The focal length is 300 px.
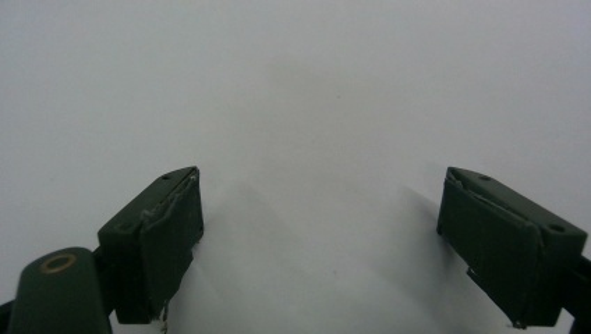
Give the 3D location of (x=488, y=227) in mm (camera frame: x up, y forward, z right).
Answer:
(-14, 71, 46)

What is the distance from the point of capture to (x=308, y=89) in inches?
5.35

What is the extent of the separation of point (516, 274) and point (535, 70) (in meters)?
0.126

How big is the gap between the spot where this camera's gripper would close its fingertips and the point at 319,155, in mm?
13

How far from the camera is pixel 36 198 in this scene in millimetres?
110

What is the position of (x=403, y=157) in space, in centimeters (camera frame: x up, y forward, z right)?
(0.3, 12.0, 4.3)

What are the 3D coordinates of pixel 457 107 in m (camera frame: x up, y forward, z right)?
(0.026, 0.132, 0.071)

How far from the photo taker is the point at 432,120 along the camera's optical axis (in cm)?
12.9

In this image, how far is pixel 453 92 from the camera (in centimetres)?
13.6

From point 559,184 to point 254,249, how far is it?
0.387 ft

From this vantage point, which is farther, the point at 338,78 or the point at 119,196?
the point at 338,78

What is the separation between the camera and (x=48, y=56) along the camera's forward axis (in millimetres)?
144

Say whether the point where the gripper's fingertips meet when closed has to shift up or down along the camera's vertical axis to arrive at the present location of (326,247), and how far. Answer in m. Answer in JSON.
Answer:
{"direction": "down", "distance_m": 0.021}

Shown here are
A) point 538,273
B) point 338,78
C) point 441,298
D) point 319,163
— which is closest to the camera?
point 538,273

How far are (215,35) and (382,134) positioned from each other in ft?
0.318

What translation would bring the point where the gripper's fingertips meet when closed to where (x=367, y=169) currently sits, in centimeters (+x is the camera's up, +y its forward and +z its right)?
(0.6, 0.5, 1.9)

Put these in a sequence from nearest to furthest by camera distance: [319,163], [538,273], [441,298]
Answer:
1. [538,273]
2. [441,298]
3. [319,163]

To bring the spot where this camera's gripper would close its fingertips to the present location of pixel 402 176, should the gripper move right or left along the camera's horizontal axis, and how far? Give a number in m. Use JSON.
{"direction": "right", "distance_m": 0.032}

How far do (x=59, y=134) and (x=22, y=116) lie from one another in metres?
0.021

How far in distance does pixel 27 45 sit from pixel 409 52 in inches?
7.38

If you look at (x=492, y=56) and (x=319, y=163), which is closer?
(x=319, y=163)

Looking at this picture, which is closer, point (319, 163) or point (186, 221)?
point (186, 221)

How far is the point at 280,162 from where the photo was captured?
11.8cm

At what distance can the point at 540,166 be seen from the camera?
0.119 m

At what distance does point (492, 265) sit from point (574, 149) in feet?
0.300

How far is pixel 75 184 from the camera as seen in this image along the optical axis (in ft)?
0.371

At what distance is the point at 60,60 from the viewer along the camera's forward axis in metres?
0.143
